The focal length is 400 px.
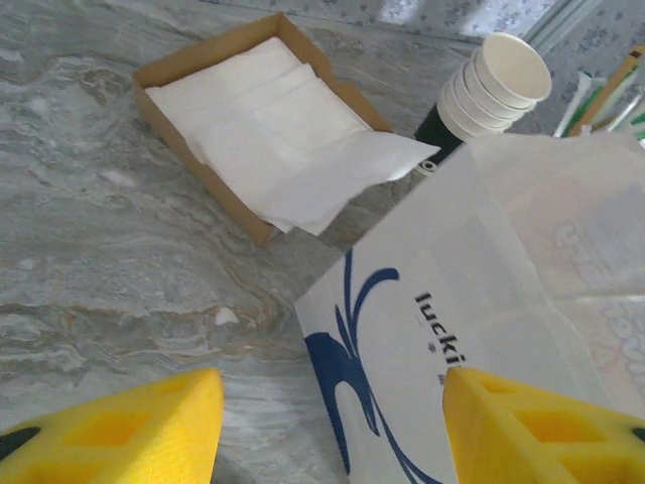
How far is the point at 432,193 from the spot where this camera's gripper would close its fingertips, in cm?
11.8

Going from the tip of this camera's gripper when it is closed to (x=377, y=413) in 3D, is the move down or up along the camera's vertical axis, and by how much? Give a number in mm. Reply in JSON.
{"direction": "down", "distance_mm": 91}

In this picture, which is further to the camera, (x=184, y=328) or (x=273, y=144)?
(x=273, y=144)

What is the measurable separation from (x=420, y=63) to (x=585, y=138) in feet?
1.70

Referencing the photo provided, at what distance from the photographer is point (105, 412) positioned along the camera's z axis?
2.76 inches

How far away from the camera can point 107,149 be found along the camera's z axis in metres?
0.41

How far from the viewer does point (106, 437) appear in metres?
0.07

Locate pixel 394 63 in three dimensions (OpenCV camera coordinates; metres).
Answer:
(0.106, -0.284, 0.622)

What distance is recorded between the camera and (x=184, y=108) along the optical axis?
42.6 centimetres

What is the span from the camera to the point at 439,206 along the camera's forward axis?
0.18m

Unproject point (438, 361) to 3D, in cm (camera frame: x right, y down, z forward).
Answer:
(6.0, 6.4, 21.2)

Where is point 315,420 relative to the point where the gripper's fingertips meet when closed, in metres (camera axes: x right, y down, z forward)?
(-0.013, 0.138, 0.290)

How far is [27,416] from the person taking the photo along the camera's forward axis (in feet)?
1.01

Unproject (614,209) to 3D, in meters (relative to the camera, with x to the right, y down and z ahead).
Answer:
(0.156, -0.018, 0.213)

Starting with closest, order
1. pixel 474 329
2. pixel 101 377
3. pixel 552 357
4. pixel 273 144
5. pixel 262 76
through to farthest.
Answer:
pixel 552 357, pixel 474 329, pixel 101 377, pixel 273 144, pixel 262 76

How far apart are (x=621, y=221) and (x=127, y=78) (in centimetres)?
48.9

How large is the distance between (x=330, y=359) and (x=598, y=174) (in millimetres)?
248

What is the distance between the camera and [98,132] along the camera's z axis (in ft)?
1.36

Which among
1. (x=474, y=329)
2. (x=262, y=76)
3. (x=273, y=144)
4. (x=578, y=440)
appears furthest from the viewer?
(x=262, y=76)

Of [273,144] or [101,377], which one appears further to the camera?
[273,144]

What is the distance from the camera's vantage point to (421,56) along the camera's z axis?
652 millimetres

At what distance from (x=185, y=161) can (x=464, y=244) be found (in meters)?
0.34

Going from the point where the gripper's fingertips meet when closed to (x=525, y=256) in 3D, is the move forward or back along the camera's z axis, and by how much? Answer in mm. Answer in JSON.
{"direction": "forward", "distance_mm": 55}

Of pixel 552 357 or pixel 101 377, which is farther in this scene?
pixel 101 377

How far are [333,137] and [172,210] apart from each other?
8.09 inches

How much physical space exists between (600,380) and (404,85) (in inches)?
21.80

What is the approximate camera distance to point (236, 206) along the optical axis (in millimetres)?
401
